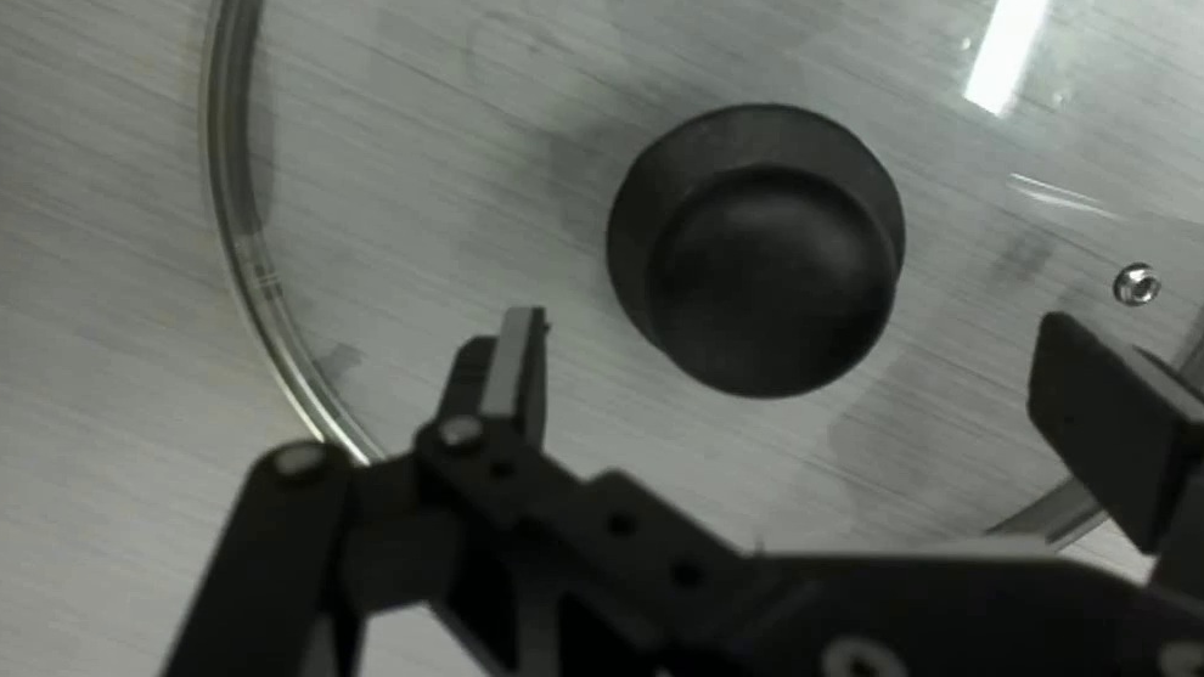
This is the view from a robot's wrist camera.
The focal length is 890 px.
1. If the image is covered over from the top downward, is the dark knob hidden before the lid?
No.
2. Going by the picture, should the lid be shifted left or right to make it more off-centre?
Right.
